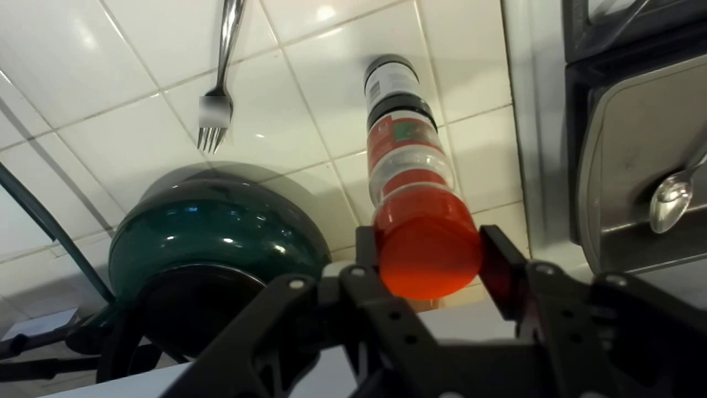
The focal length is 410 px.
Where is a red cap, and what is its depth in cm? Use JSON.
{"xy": [428, 244], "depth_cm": 15.3}
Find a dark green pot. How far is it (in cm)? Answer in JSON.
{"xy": [216, 221], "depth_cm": 34.1}
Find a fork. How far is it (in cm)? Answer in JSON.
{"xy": [223, 61], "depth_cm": 31.6}
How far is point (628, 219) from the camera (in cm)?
41.7
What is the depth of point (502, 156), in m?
0.39
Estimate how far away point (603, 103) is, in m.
0.29
